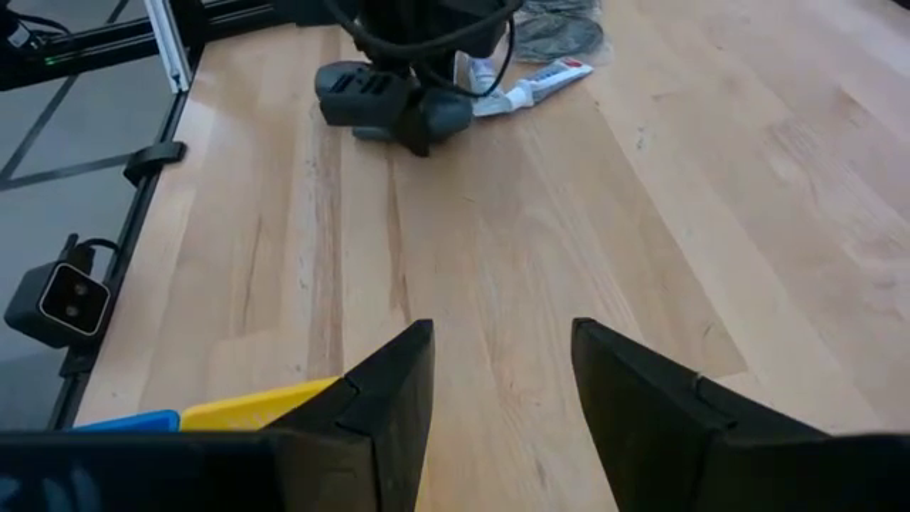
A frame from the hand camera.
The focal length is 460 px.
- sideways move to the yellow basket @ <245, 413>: left 11.8cm
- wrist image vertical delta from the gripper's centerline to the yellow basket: down 9.8cm
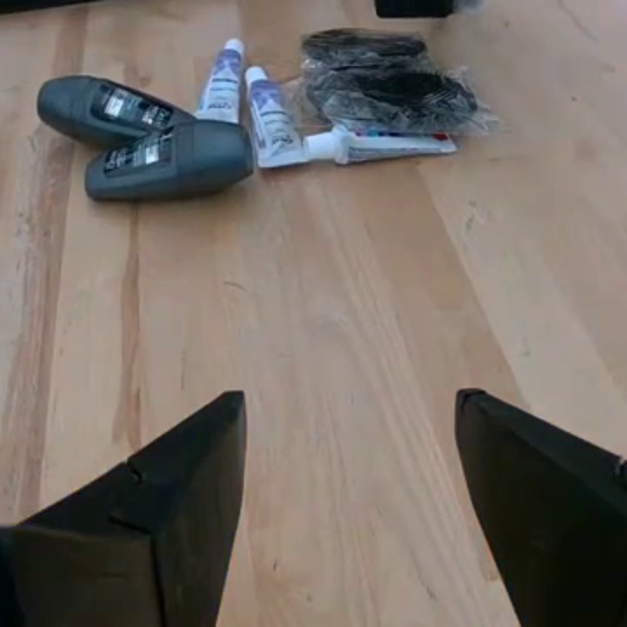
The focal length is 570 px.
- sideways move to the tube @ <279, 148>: left 2.2cm
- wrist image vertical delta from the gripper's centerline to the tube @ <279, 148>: up 2.9cm
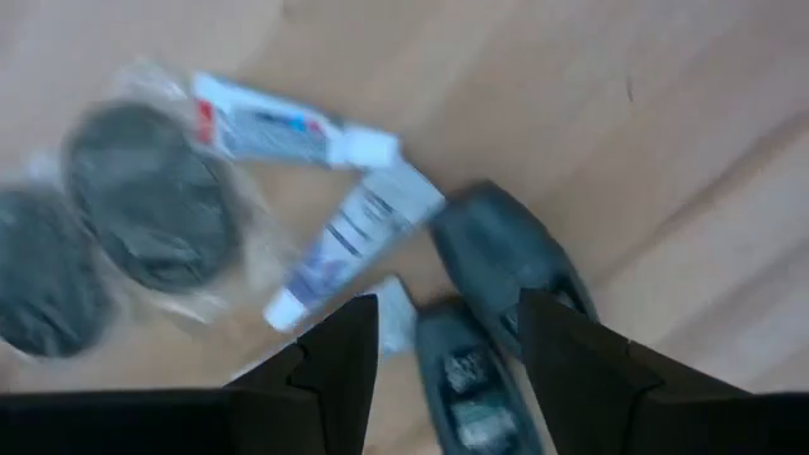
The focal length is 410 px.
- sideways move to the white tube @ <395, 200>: left 1.6cm
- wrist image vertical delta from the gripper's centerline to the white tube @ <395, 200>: up 0.6cm
